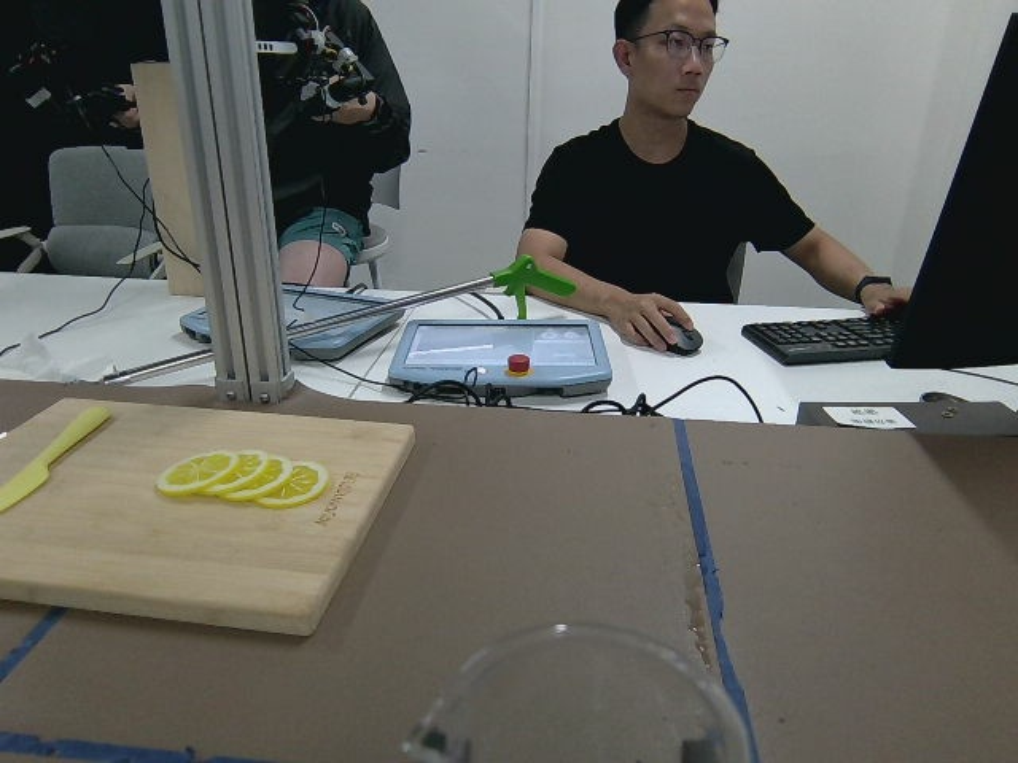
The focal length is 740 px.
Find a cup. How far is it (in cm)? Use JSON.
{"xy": [528, 722], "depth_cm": 35.6}
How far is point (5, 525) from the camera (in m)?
0.492
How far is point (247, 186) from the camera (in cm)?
61.3
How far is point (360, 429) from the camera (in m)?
0.626
